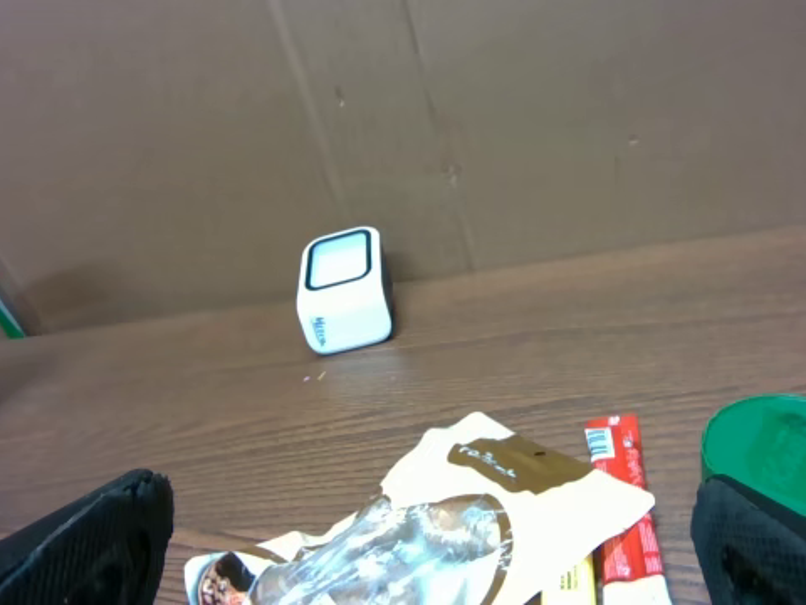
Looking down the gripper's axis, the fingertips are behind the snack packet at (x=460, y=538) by thirteen centimetres.
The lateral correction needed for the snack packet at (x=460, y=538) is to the right.
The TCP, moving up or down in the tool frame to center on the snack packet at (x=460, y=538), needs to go sixteen centimetres down.
